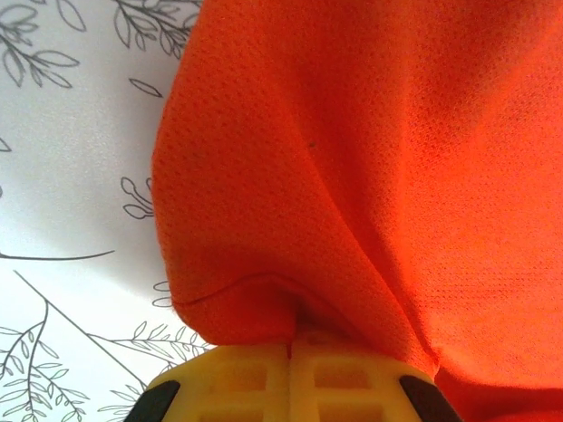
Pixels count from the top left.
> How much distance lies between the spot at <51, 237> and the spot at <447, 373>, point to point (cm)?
11.9 centimetres.
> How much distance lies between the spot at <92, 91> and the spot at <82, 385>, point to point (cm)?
8.5 centimetres.
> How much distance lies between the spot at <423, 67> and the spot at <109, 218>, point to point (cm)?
7.1 centimetres.
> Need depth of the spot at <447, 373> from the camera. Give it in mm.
113 millimetres.
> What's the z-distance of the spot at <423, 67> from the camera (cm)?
6.6 centimetres.
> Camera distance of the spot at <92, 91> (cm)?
6.2 centimetres.
